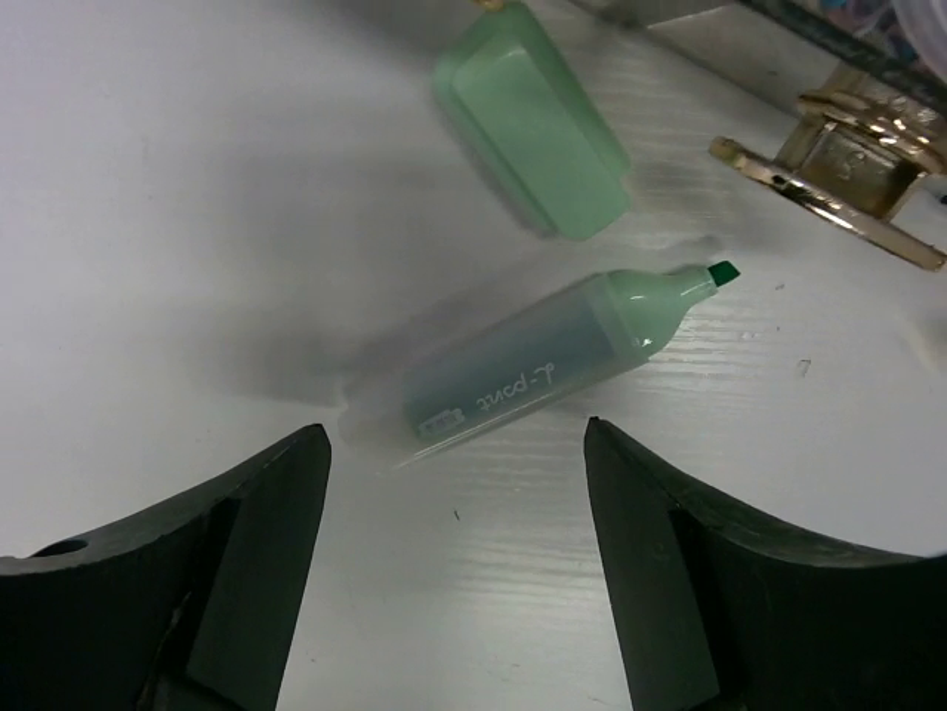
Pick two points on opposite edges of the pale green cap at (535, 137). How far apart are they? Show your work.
Physical size ≈ 4.8 cm
Edge pixels: (465, 31), (598, 232)
Size in the image = √((598 − 465)² + (232 − 31)²) = 241 px
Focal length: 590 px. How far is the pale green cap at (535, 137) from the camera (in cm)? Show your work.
Depth = focal length × physical size / size in the image = 590 × 4.8 / 241 = 11.8 cm
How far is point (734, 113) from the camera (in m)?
0.12
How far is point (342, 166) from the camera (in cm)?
13.2
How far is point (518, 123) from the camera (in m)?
0.11
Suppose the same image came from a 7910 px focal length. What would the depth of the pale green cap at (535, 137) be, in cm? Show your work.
Depth = focal length × physical size / size in the image = 7910 × 4.8 / 241 = 157.5 cm
